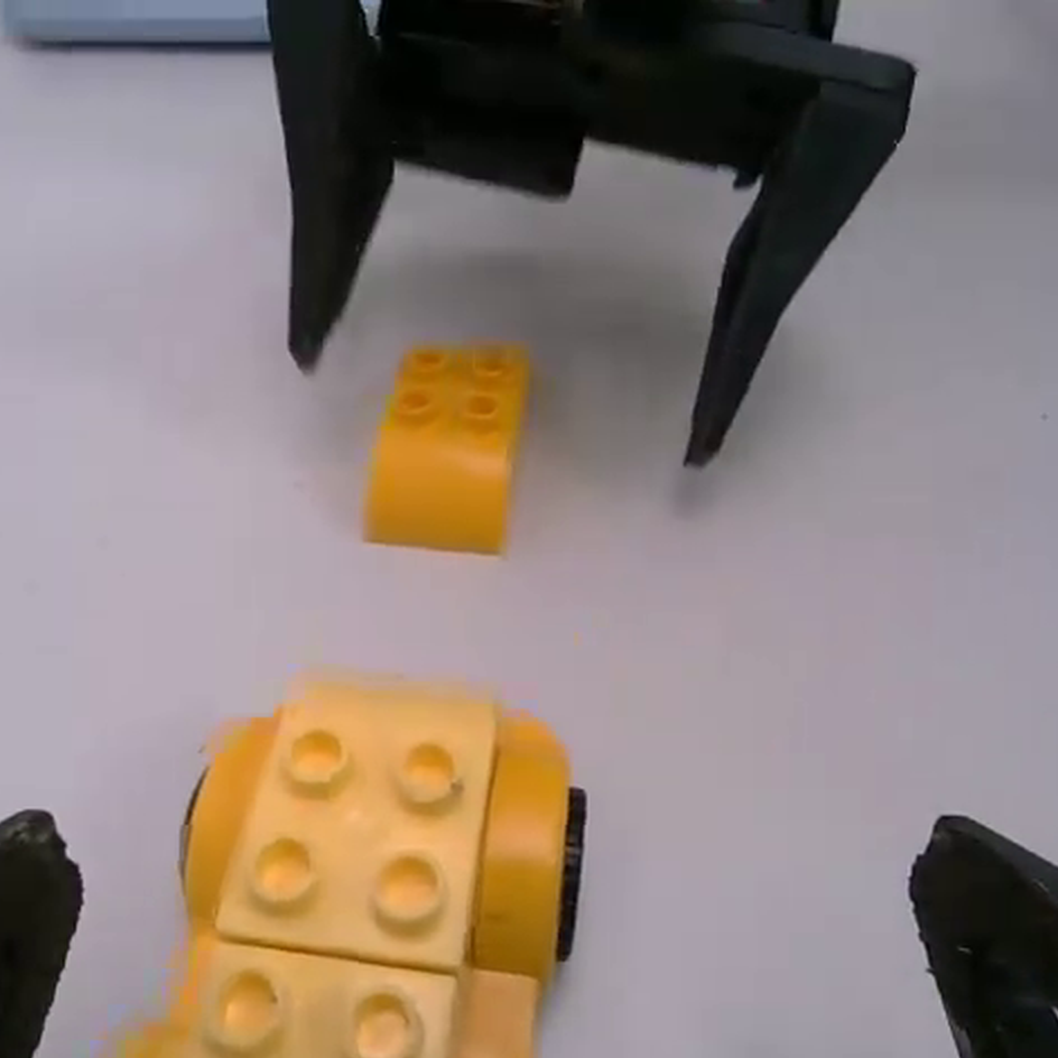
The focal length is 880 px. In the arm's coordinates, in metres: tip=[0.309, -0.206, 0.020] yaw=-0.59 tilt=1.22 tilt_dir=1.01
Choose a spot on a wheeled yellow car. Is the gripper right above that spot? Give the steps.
Wheeled yellow car: at (357, 861)
Going straight down, the gripper lands at: (507, 970)
Offset right in the image ~ -0.019 m
Offset up in the image ~ 0.009 m
Image right, in the arm's axes = (cos(yaw), sin(yaw)) = (cos(-0.59), sin(-0.59)) = (0.831, -0.556)
Image up, in the arm's axes = (-sin(yaw), cos(yaw)) = (0.556, 0.831)
Move = offset right * image right + offset up * image up = -0.019 * (0.831, -0.556) + 0.009 * (0.556, 0.831) = (-0.011, 0.018) m
New position = tip + move = (0.309, -0.206) + (-0.011, 0.018) = (0.298, -0.188) m
Distance to move = sqrt((-0.011)**2 + 0.018**2) = 0.021 m
Lined up (within 0.02 m)? 0.021 >= 0.02, so no
